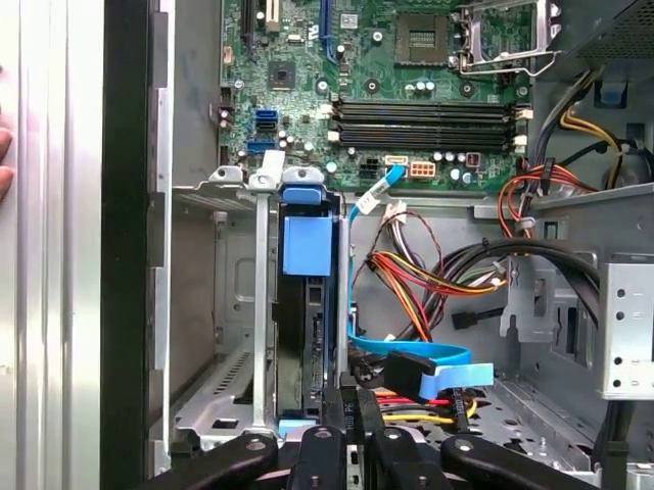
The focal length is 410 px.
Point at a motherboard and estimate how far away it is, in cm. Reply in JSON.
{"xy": [351, 86], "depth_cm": 31.9}
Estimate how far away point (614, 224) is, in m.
0.219
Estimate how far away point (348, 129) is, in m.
0.314
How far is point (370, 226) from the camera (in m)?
0.331
